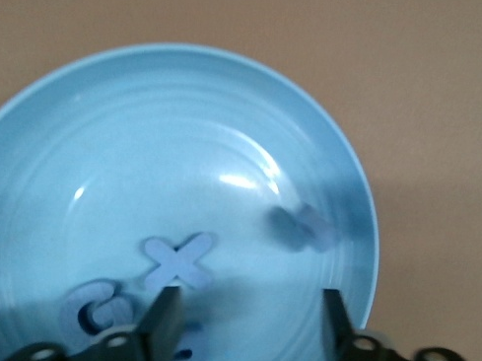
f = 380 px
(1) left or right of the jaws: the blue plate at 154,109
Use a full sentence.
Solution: Horizontally, the blue plate at 154,109 is offset from the gripper to the left.
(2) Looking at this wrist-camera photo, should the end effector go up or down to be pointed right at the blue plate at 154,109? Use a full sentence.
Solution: From the wrist cam's viewpoint, getting the tool on the blue plate at 154,109 means going up.
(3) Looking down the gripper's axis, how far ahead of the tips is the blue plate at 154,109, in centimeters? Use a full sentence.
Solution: To be level with the blue plate at 154,109, the gripper must still advance 2.8 cm.
